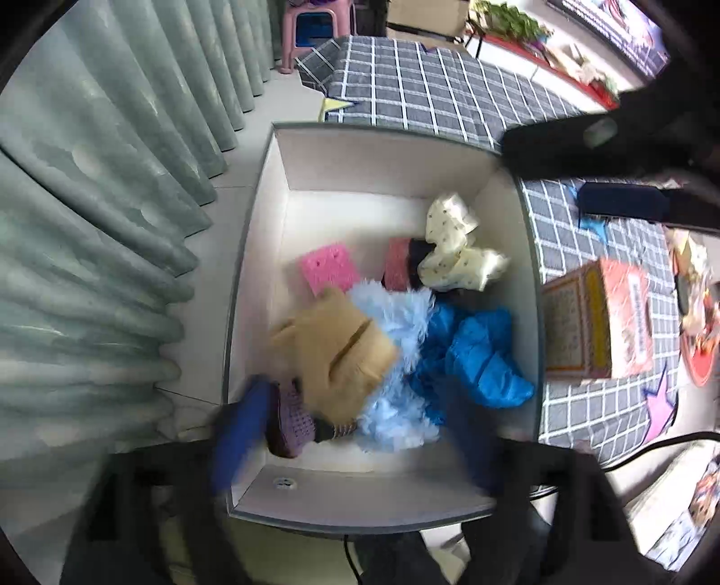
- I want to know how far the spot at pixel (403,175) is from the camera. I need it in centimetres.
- It's 23.7 centimetres away.
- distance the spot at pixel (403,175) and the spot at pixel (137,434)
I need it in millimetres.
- roughly 837 millimetres
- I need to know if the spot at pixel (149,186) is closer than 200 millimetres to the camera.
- no
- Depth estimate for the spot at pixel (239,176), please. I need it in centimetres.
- It's roughly 87.7 centimetres from the lens.
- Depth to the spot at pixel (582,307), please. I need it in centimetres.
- The depth is 13.6 centimetres.
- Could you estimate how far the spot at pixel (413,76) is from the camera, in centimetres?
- Looks like 32.4 centimetres.
